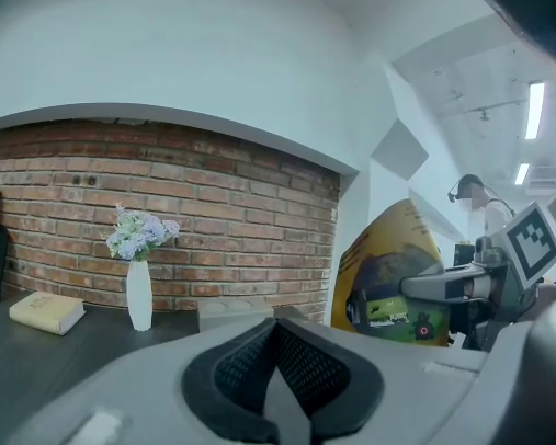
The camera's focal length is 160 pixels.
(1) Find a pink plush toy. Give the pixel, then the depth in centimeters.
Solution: not in the image
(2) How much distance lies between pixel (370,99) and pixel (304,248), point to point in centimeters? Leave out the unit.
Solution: 81.4
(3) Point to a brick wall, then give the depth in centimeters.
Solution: (217,219), 58.1 cm
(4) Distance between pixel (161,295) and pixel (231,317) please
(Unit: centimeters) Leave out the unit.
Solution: 27.9
